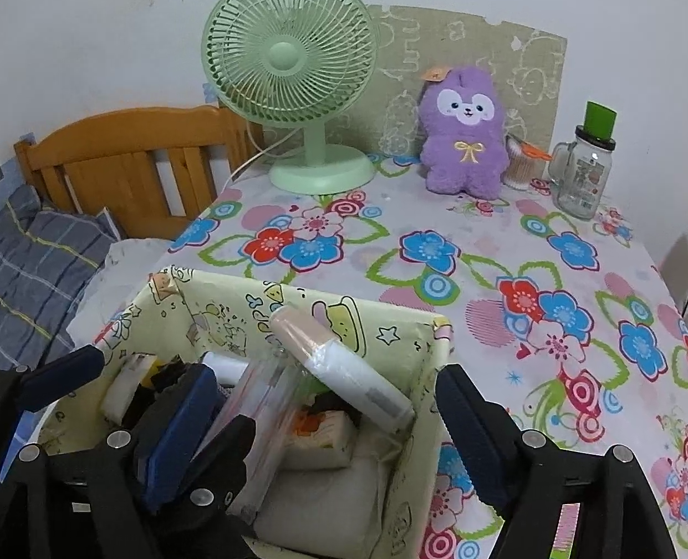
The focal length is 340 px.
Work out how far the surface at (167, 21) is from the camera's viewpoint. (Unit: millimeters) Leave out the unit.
477
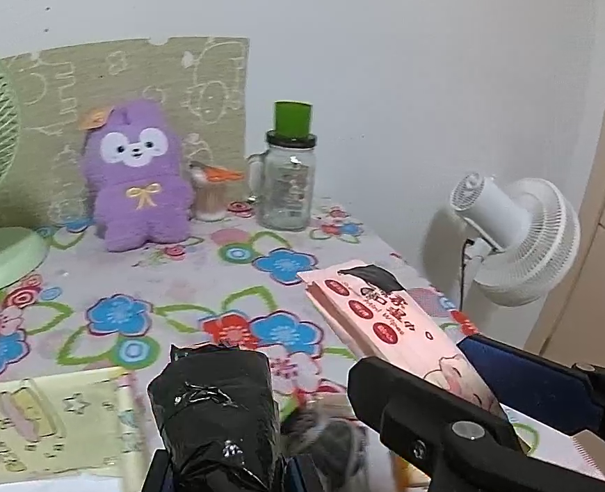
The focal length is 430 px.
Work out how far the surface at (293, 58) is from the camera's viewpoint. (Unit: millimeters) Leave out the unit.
678
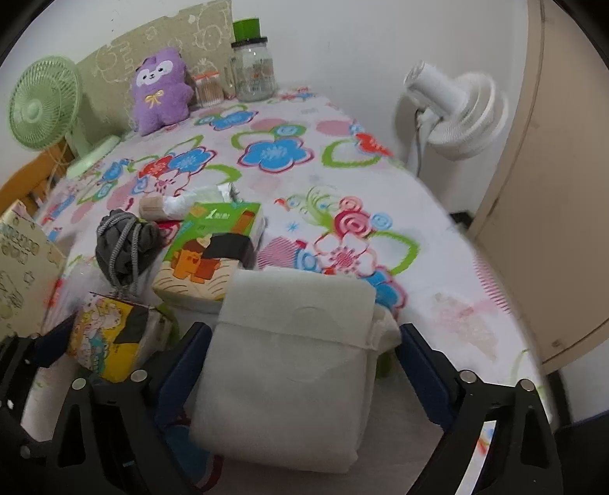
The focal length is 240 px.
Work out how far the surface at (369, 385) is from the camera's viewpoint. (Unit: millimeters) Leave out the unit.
84
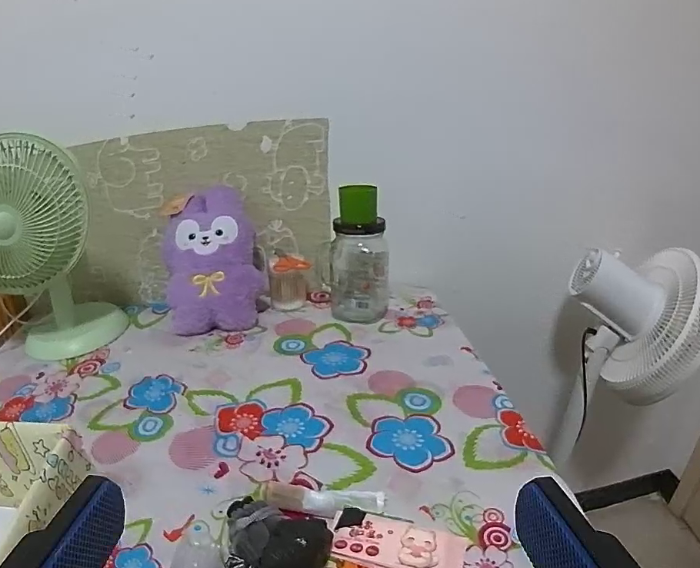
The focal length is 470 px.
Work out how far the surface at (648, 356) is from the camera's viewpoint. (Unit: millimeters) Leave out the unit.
651
